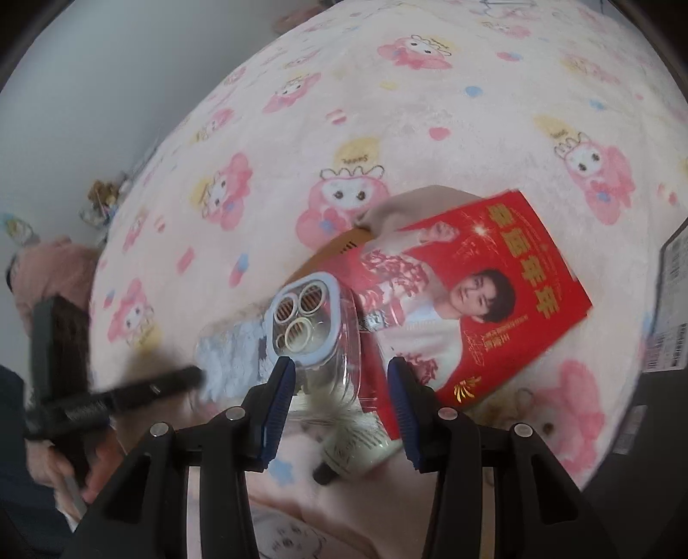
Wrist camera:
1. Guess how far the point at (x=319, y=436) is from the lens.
Close to 138 mm.
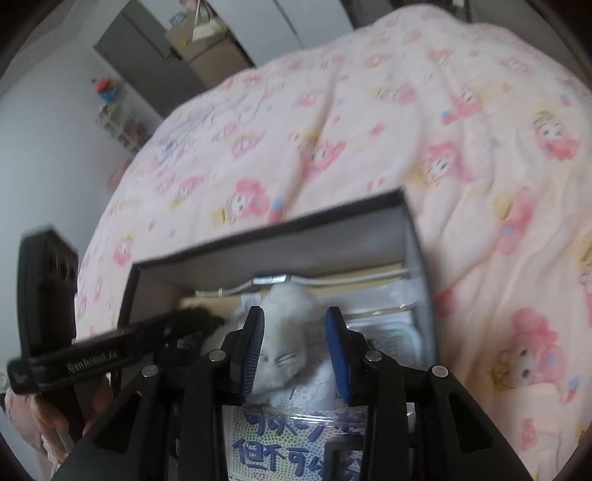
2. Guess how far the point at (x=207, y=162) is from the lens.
Close to 463 mm.
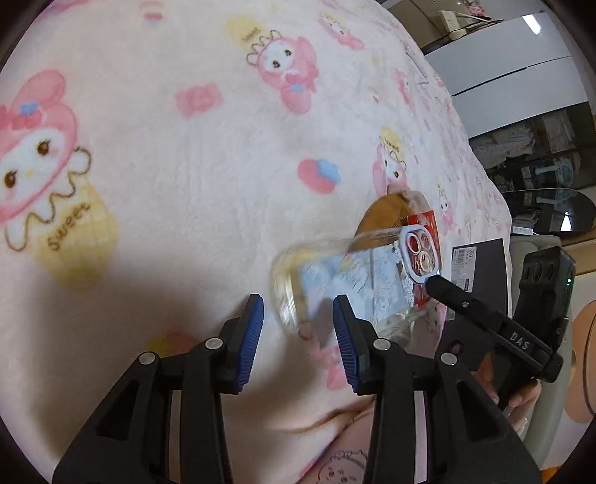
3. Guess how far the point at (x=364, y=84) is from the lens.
Close to 208 mm.
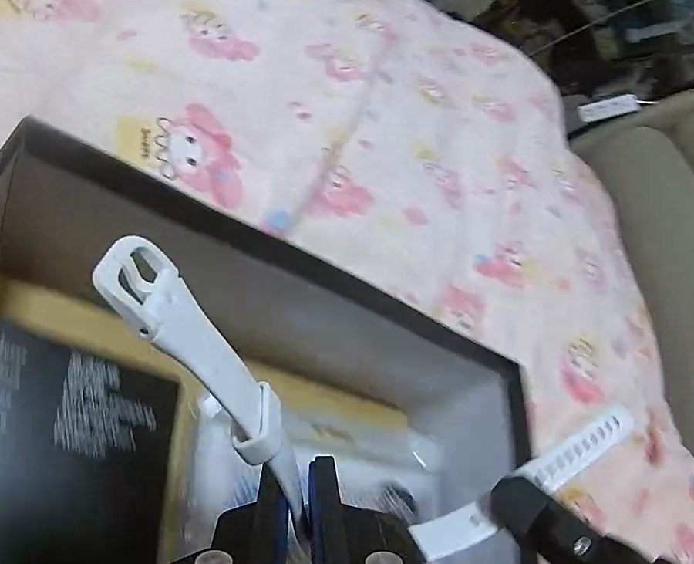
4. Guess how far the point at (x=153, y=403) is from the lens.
Close to 174 mm.
